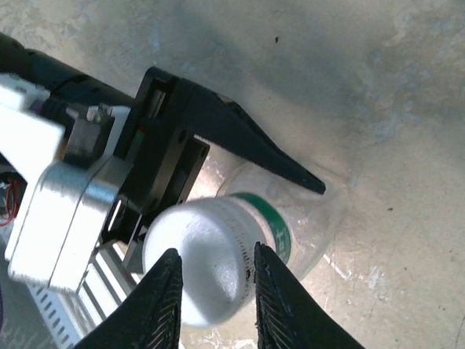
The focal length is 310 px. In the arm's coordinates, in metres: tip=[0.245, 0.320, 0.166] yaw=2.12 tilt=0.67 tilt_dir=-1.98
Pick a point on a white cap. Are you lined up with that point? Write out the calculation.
White cap: pixel (197, 274)
Where the gripper would land if it went straight down: (305, 208)
Error right in the image ≈ -0.005 m
Error up in the image ≈ -0.002 m
Image right, in the arm's axes = (cos(yaw), sin(yaw)) = (cos(2.12), sin(2.12)) = (-0.522, 0.853)
Image up, in the arm's axes = (-sin(yaw), cos(yaw)) = (-0.853, -0.522)
Move = error right × image right + error up × image up = -0.005 × (-0.522, 0.853) + (-0.002) × (-0.853, -0.522) = (0.004, -0.003) m
Target = tip + move = (0.245, 0.320) + (0.004, -0.003) = (0.249, 0.317) m
Distance to move = √(0.004² + (-0.003)²) = 0.005 m
Lined up (within 0.02 m)? 0.005 < 0.02, so yes
